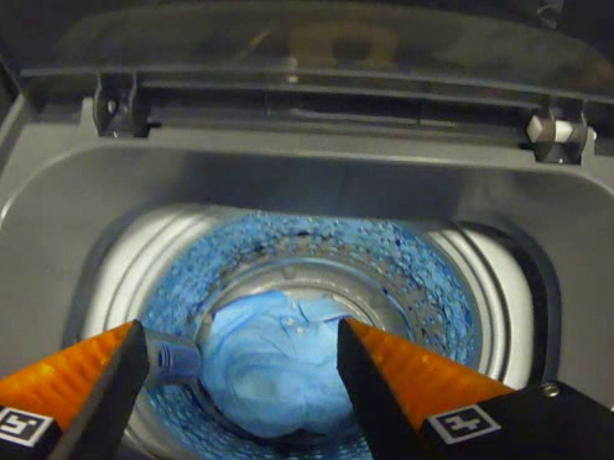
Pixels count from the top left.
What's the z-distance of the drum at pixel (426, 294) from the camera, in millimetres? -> around 250 millimetres
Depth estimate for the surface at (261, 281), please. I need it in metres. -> around 0.250 metres
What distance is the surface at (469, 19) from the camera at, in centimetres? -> around 14.9 centimetres
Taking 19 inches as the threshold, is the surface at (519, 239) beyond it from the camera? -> no
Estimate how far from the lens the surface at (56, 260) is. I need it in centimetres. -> around 20.0 centimetres
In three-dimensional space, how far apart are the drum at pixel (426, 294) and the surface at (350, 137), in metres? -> around 0.127 metres
